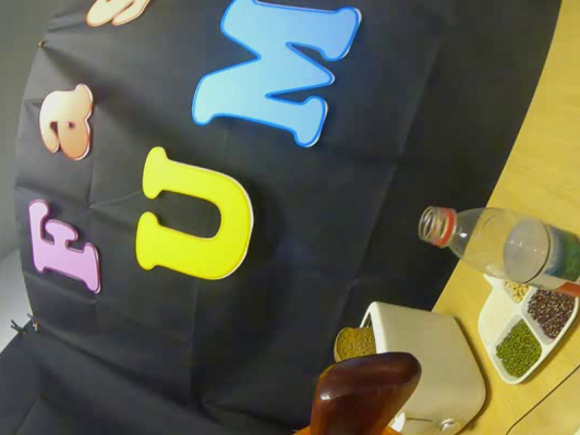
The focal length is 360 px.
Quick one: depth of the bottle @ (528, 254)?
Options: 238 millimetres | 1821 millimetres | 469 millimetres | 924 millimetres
238 millimetres
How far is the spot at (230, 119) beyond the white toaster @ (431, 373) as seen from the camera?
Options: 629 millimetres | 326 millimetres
326 millimetres
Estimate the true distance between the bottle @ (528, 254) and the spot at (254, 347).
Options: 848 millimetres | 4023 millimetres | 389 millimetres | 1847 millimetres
848 millimetres
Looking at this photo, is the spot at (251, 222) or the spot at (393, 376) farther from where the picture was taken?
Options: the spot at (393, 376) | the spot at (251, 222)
the spot at (251, 222)
